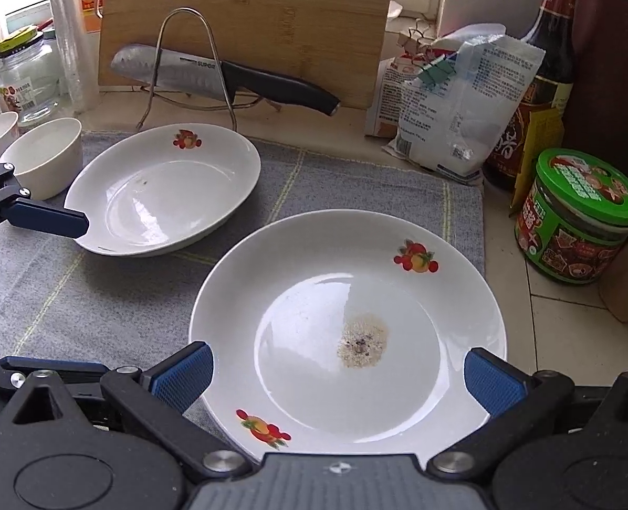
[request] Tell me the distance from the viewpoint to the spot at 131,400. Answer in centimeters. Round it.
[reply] 8 centimeters
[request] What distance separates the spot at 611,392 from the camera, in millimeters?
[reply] 68 millimeters
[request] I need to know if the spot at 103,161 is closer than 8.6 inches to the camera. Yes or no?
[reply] No
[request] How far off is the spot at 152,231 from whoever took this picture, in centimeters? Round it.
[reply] 31 centimeters
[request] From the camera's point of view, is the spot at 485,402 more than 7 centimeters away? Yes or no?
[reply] Yes
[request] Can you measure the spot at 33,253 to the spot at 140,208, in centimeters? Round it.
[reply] 12 centimeters
